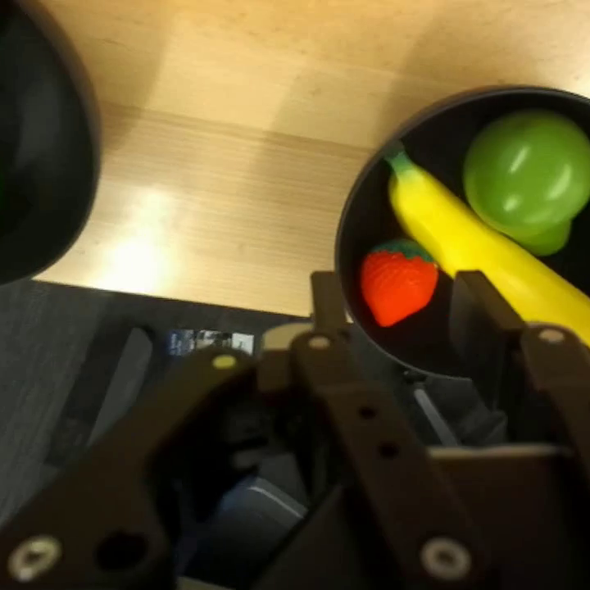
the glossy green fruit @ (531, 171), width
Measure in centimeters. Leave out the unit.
6.8
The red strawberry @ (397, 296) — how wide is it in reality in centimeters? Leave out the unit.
4.5
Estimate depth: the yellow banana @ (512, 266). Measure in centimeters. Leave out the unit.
31.6
